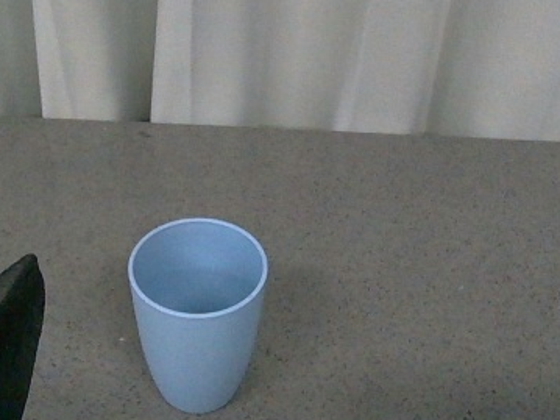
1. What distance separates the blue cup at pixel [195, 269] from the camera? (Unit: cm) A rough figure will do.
40cm.
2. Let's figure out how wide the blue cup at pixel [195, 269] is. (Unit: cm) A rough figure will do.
7cm.
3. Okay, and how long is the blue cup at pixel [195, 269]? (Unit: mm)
117mm.
